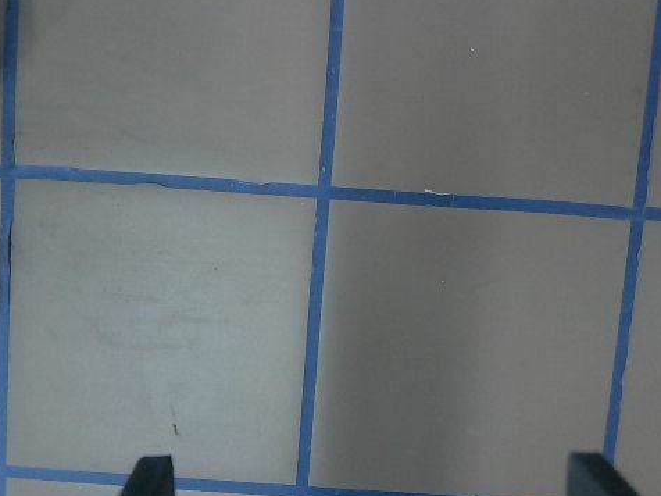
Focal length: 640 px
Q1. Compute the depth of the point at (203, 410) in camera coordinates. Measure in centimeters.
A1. From the lens, the point at (203, 410) is about 50.5 cm away.

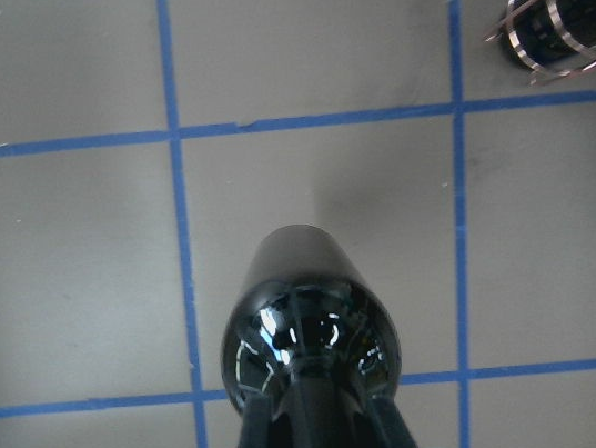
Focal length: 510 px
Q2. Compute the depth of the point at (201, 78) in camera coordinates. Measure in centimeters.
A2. From the lens, the point at (201, 78) is about 43.8 cm away.

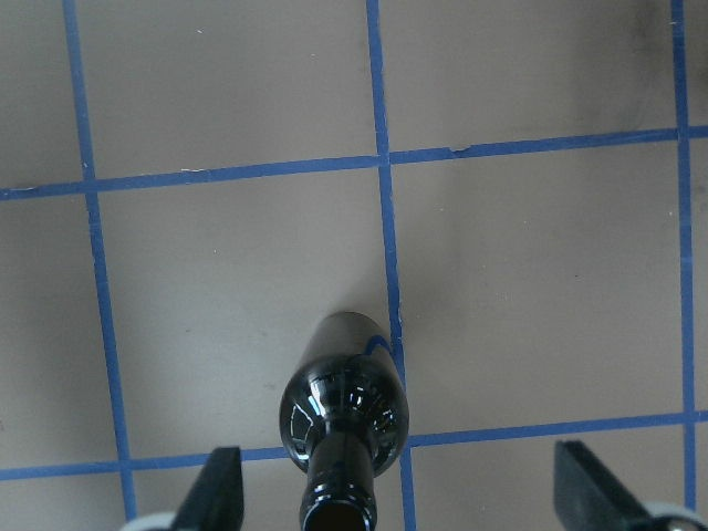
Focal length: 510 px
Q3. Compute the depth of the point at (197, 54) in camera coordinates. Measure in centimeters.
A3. From the lens, the point at (197, 54) is about 40.8 cm away.

